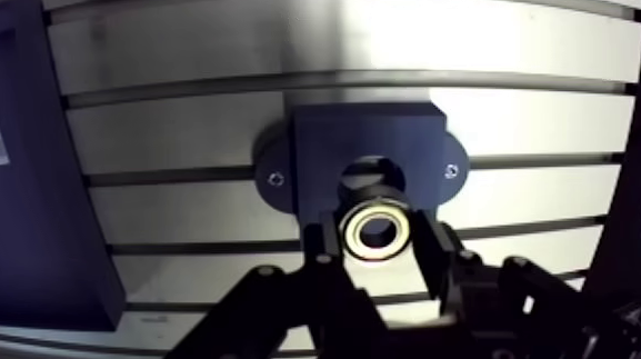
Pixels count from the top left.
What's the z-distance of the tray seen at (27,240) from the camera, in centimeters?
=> roughly 23.5 centimeters
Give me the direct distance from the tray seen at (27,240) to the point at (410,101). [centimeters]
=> roughly 25.8 centimeters
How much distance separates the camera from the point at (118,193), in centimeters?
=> roughly 23.4 centimeters
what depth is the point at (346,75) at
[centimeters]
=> roughly 21.8 centimeters
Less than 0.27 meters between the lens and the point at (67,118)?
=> yes
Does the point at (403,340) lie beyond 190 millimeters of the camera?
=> no
